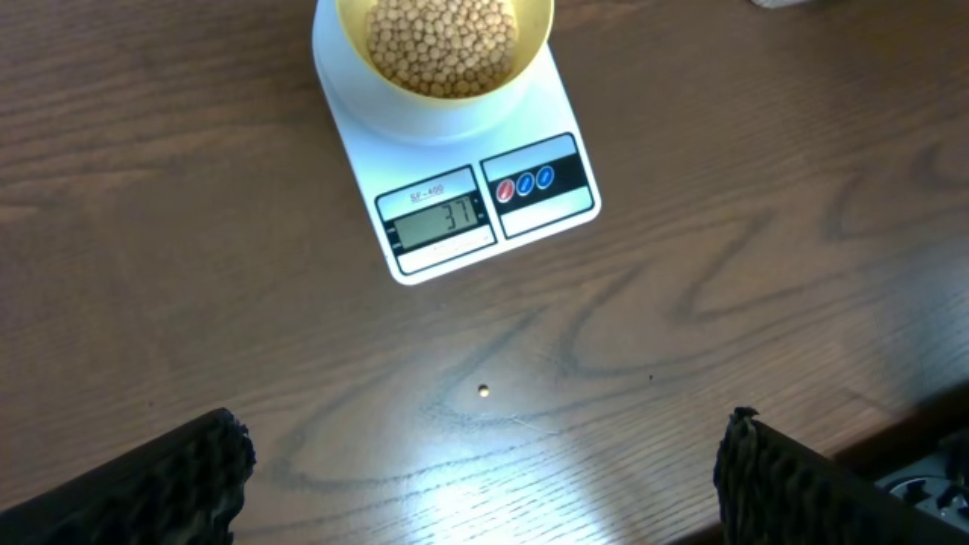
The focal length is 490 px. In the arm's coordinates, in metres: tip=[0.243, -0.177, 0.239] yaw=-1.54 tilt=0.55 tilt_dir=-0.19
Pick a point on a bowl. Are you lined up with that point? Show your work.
Bowl: pixel (530, 40)
Where the gripper would land: (439, 348)
Offset right in the image ≈ 0.049 m
Offset up in the image ≈ 0.188 m
Image right, in the arm's axes = (cos(yaw), sin(yaw)) = (cos(-1.54), sin(-1.54)) = (0.031, -1.000)
Image up, in the arm's axes = (-sin(yaw), cos(yaw)) = (1.000, 0.031)
Move = offset right × image right + offset up × image up = 0.049 × (0.031, -1.000) + 0.188 × (1.000, 0.031) = (0.190, -0.043) m
Target = tip + move = (0.243, -0.177) + (0.190, -0.043) = (0.433, -0.220) m
Length of the move = √(0.190² + (-0.043)²) = 0.195 m
Lined up (within 0.02 m)? 0.195 ≥ 0.02, so no
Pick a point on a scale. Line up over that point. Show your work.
Scale: pixel (476, 180)
Where the gripper would land: (439, 348)
Offset right in the image ≈ 0.022 m
Offset up in the image ≈ 0.113 m
Image right, in the arm's axes = (cos(yaw), sin(yaw)) = (cos(-1.54), sin(-1.54)) = (0.031, -1.000)
Image up, in the arm's axes = (-sin(yaw), cos(yaw)) = (1.000, 0.031)
Move = offset right × image right + offset up × image up = 0.022 × (0.031, -1.000) + 0.113 × (1.000, 0.031) = (0.114, -0.018) m
Target = tip + move = (0.243, -0.177) + (0.114, -0.018) = (0.357, -0.195) m
Length of the move = √(0.114² + (-0.018)²) = 0.115 m
Lined up to begin with (within 0.02 m)? 0.115 ≥ 0.02, so no
